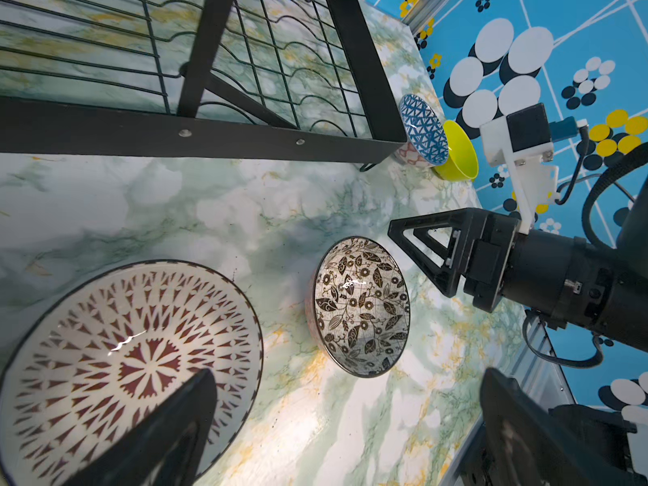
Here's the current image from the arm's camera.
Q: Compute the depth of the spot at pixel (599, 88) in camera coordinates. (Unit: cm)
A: Approximately 43.8cm.
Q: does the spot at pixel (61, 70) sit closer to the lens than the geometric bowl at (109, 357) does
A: no
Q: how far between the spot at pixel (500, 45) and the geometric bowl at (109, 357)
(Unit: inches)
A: About 30.5in, straight-line.
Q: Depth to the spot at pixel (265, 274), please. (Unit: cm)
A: Roughly 26.8cm.
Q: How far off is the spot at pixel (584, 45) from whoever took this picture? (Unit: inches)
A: About 17.3in from the camera.
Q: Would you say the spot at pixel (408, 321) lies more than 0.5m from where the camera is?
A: no
